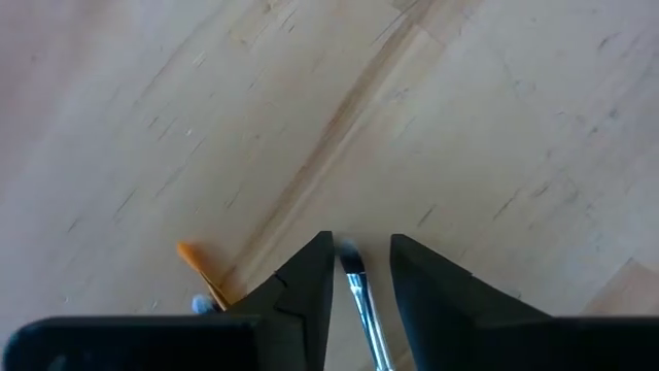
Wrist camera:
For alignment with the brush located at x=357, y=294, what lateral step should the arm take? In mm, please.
left: 2 mm
